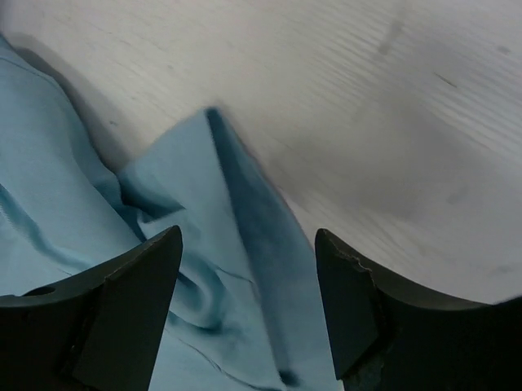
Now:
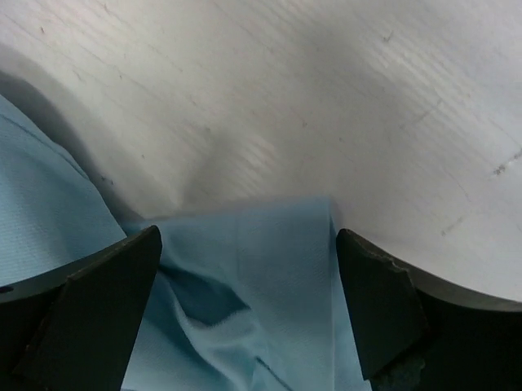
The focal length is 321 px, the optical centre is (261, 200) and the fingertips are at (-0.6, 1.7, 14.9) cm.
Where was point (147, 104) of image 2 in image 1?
[126, 54]
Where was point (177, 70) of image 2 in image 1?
[143, 25]
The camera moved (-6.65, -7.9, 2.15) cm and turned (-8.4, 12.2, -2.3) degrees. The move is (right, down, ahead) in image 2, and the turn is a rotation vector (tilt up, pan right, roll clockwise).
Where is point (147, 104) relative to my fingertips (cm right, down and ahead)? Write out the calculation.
Same point in image 1: (126, 54)
Lens distortion: small
Without the rotation = (126, 54) rotated by (8.4, -12.2, 2.3) degrees = (27, -40)
Parallax in y = -40 - 104 = -144 px
Pixels from centre = -40 - 200 = -240 px
Depth = (focal length * move down - pixels from centre * move ahead) / parallax = (321 * (-7.9) - (-240) * 2.15) / (-144) = (-2535.9 - (-516)) / (-144) = -2019.9 / (-144) = 14.0 cm
Right of the camera = (x - centre x) * depth / focal length = (147 - 261) * 14.0 / 321 = -5.0 cm
Down from the camera = (y - centre y) * depth / focal length = (104 - 200) * 14.0 / 321 = -4.2 cm
Offset = (right, down, depth) - fingertips = (-5.0, -4.2, 14.0) - (-0.6, 1.7, 14.9) = (-4.4, -5.9, -0.9) cm
Is that point where the fingertips would close? no
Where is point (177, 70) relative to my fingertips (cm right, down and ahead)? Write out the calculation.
Same point in image 1: (143, 25)
Lens distortion: small
Without the rotation = (143, 25) rotated by (8.4, -12.2, 2.3) degrees = (49, -76)
Parallax in y = -76 - 70 = -146 px
Pixels from centre = -76 - 200 = -276 px
Depth = (focal length * move down - pixels from centre * move ahead) / parallax = (321 * (-7.9) - (-276) * 2.15) / (-146) = (-2535.9 - (-593.4)) / (-146) = -1942.5 / (-146) = 13.3 cm
Right of the camera = (x - centre x) * depth / focal length = (177 - 261) * 13.3 / 321 = -3.5 cm
Down from the camera = (y - centre y) * depth / focal length = (70 - 200) * 13.3 / 321 = -5.4 cm
Offset = (right, down, depth) - fingertips = (-3.5, -5.4, 13.3) - (-0.6, 1.7, 14.9) = (-2.9, -7.1, -1.6) cm
Is that point where the fingertips would close? no
